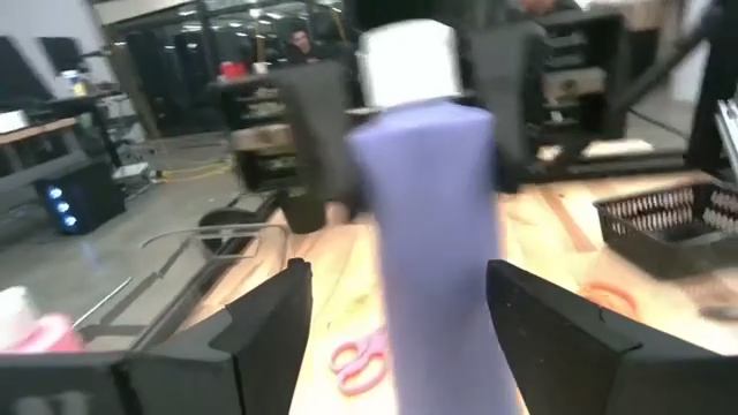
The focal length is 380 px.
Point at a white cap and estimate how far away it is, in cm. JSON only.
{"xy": [19, 316], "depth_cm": 20.9}
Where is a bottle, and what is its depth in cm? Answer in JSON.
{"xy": [31, 334], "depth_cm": 21.4}
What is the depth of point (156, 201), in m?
3.38
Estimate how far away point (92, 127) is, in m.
3.52
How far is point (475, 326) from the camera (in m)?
0.12
